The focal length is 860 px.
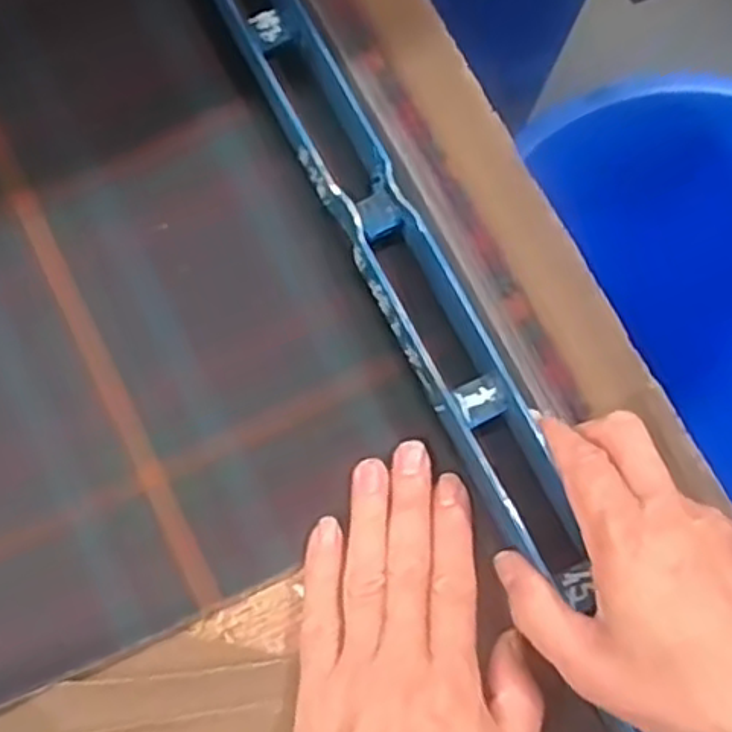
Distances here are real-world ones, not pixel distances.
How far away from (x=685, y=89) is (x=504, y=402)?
730 millimetres

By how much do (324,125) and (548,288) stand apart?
0.138m

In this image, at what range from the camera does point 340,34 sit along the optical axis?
1.466ft

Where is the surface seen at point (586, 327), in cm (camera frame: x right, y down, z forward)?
(10.7, -1.9, 42.4)

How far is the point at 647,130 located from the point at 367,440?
81.0 centimetres

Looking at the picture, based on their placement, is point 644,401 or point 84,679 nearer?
point 84,679

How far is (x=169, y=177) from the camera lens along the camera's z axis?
42.1 centimetres

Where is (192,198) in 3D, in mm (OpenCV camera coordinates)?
(-86, -82, 419)

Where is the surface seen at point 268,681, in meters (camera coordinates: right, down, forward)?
(-0.044, 0.139, 0.379)

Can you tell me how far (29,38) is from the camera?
0.434 metres

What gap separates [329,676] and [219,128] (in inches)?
10.36

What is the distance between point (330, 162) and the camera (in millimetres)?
425

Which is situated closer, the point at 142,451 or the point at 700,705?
the point at 700,705

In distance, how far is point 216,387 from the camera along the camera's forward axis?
15.77 inches

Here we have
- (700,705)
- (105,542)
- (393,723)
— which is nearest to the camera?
(700,705)

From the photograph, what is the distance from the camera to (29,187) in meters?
0.415

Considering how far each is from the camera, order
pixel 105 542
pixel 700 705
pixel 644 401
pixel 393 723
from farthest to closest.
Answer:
pixel 644 401, pixel 105 542, pixel 393 723, pixel 700 705

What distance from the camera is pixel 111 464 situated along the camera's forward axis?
38.8cm

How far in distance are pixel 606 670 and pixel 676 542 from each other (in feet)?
0.184

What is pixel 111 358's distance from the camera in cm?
40.1

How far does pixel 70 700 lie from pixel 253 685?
0.254 feet

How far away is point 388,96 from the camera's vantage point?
44.1 cm

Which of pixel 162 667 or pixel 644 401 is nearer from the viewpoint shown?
pixel 162 667
